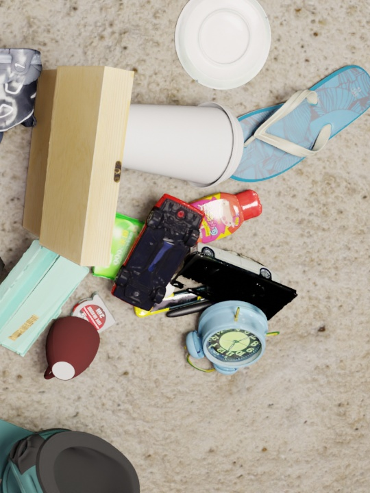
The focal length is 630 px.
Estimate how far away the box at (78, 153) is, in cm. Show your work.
Endpoints: (90, 66), (64, 257)
Actual span ≈ 26.9 cm
Span in pixels = √((90 − 64)² + (257 − 66)²) = 193 px
Depth = focal length × actual span / span in pixels = 630 × 26.9 / 193 = 87.8 cm
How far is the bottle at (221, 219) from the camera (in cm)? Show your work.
Endpoints: (199, 228), (262, 207)
Actual span ≈ 10.7 cm
Span in pixels = √((262 − 199)² + (228 − 207)²) = 66 px
Depth = focal length × actual span / span in pixels = 630 × 10.7 / 66 = 102.1 cm
